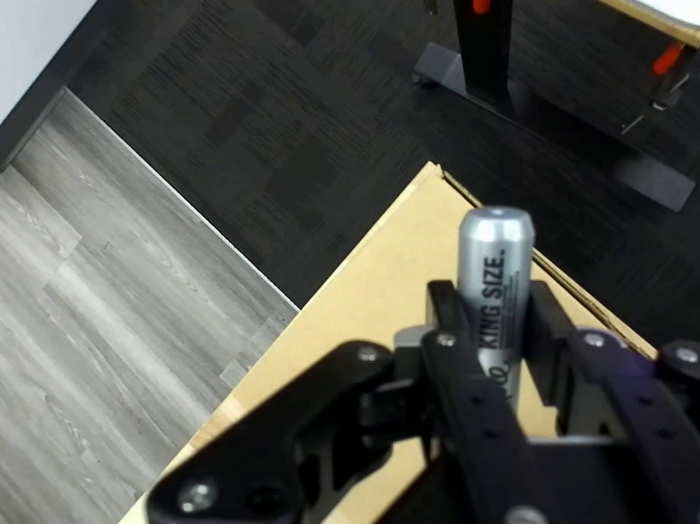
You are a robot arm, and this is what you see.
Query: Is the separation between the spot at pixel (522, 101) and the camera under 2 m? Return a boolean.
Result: True
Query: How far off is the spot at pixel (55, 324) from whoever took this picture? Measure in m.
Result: Approximately 1.573 m.
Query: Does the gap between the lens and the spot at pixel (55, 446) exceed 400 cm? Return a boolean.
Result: False
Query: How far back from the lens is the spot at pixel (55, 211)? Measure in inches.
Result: Approximately 62.4 in.
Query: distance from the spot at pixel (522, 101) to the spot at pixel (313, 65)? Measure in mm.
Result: Approximately 543 mm.
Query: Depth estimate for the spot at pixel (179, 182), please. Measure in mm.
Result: Approximately 1489 mm.
